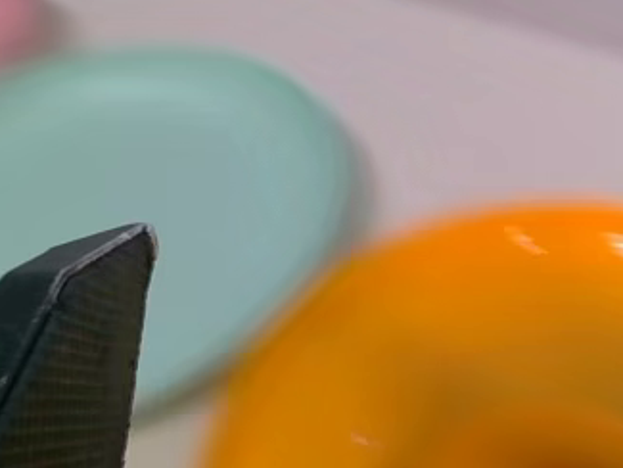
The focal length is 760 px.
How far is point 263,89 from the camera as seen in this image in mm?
308

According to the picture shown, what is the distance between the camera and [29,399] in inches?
2.57

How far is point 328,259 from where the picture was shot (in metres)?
0.248

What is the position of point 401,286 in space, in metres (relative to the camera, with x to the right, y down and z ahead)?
(0.028, 0.016, 0.232)

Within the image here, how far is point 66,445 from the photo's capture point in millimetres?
72

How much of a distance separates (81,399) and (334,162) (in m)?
0.208

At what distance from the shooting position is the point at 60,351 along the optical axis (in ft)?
0.234

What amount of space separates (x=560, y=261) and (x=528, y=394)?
4.8 cm

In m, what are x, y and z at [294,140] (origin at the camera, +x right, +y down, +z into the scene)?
(-0.006, -0.035, 0.287)

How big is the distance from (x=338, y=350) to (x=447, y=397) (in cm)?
3.3

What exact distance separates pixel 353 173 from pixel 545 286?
3.66 inches

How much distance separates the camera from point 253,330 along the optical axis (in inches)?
8.85

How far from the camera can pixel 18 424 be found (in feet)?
0.209

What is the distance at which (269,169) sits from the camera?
0.931ft

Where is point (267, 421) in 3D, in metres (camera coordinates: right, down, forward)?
(-0.011, 0.049, 0.201)

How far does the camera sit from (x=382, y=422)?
0.674 feet

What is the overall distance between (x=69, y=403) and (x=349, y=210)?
0.683 feet

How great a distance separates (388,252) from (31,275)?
0.552 feet
